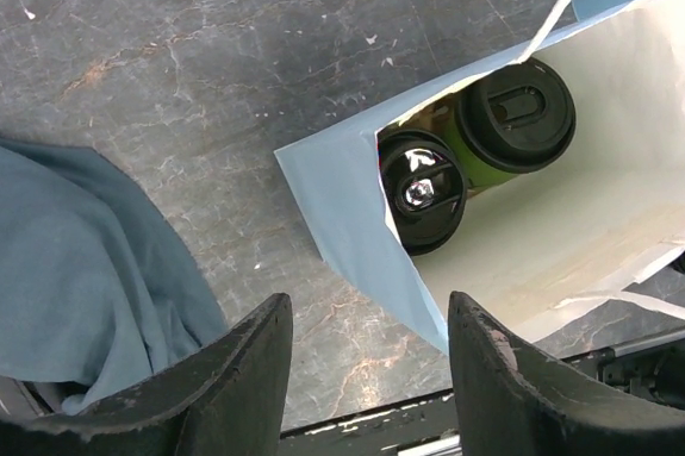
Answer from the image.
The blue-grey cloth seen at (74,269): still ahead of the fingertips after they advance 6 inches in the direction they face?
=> no
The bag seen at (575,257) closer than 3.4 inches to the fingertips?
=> no
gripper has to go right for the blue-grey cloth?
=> no
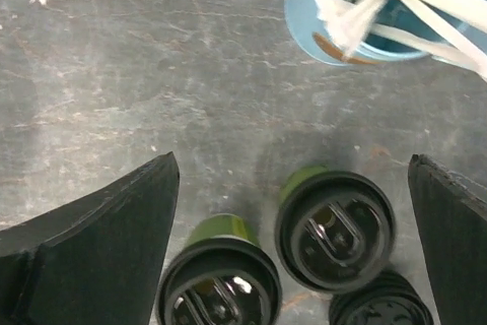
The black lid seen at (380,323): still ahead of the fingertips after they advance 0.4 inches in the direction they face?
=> yes
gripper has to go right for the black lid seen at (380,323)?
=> yes
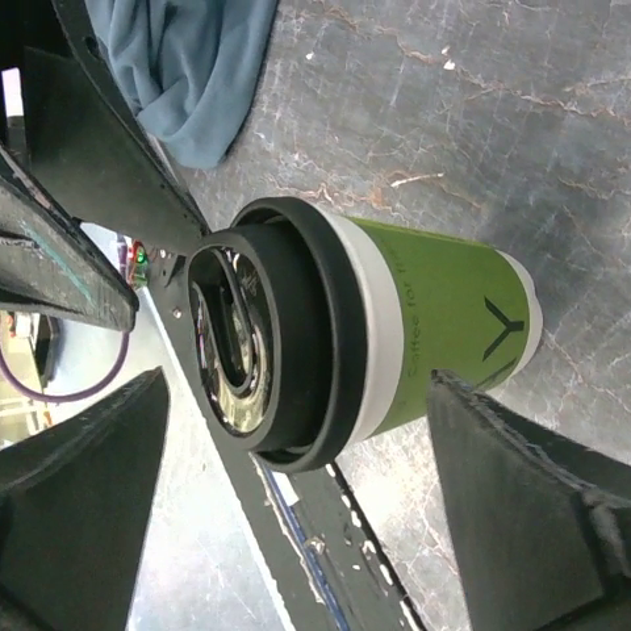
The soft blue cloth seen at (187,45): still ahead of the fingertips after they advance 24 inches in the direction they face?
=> no
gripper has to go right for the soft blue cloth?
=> no
